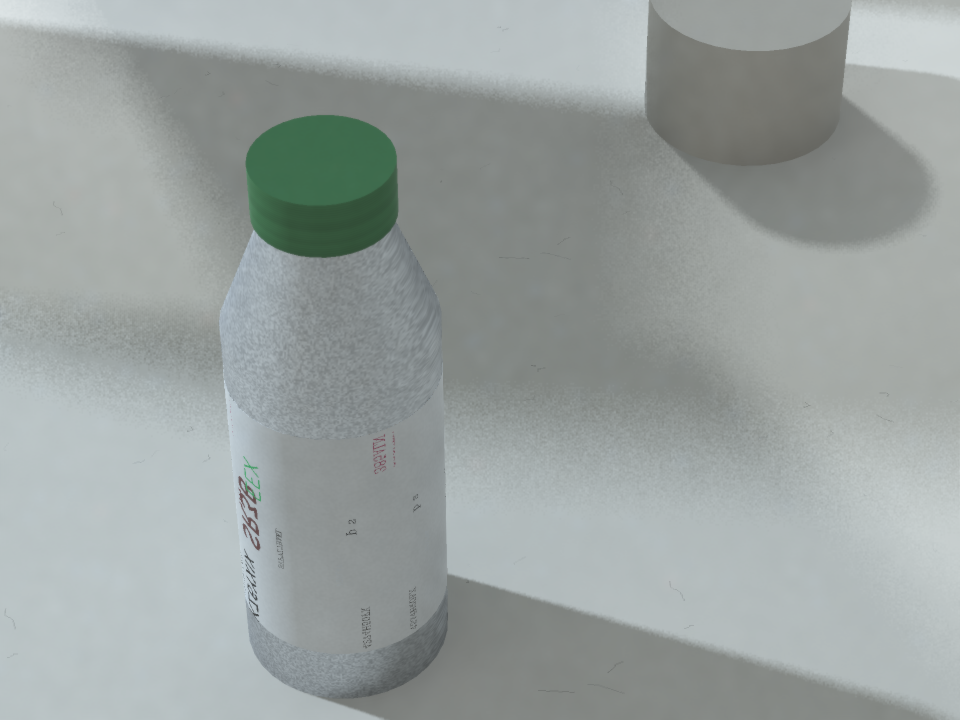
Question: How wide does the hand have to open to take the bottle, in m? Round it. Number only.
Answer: 0.05

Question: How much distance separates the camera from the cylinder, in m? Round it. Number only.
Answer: 0.71

